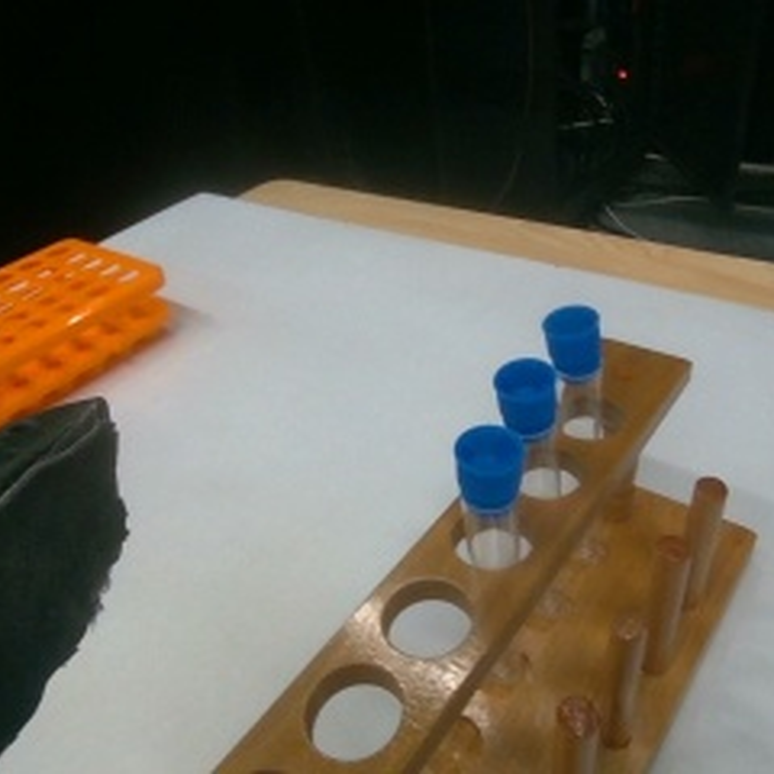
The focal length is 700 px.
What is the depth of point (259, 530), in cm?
32.6
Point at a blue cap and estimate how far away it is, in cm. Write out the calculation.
Pixel: (527, 378)
Edge pixels: (498, 398), (556, 398)
Apparent span = 556 - 498 = 58 px
Physical span ≈ 1.5 cm
Distance from the camera = focal length * physical span / apparent span = 700 * 1.5 / 58 = 18.1 cm
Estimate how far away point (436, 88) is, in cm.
158.7
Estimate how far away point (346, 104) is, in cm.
169.5
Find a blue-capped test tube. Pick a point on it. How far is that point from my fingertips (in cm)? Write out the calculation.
Where the fingertips would meet: at (441, 427), depth ≈ 11.2 cm
Blue-capped test tube: at (488, 446), depth ≈ 16.8 cm
Ahead = object depth - fingertip depth = 16.8 - 11.2 = 5.6 cm
Right of the fingertips ≈ 1.6 cm
Down from the fingertips ≈ 0.8 cm
Straight-line distance = sqrt(ahead^2 + right^2 + down^2) = sqrt(5.6^2 + 1.6^2 + 0.8^2) = 5.9 cm
